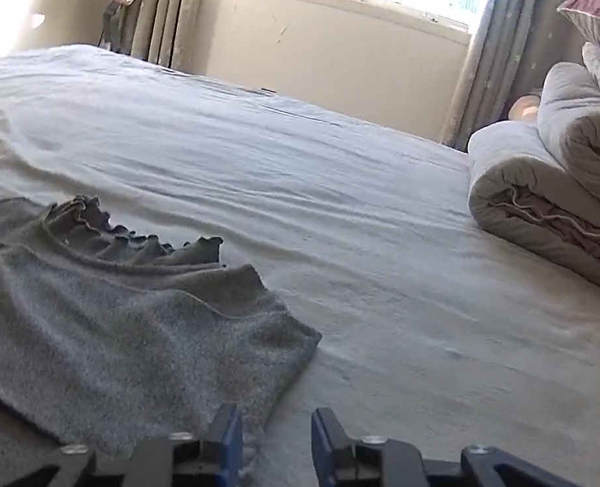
Input: Depth estimate for the surface at (530,9), please. (in meters)
Output: 1.92 m
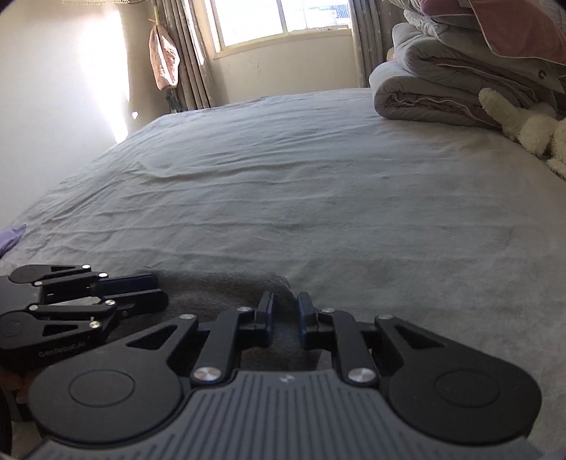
Input: Depth estimate for the surface at (154,116), please. (in meters)
Output: 2.19 m
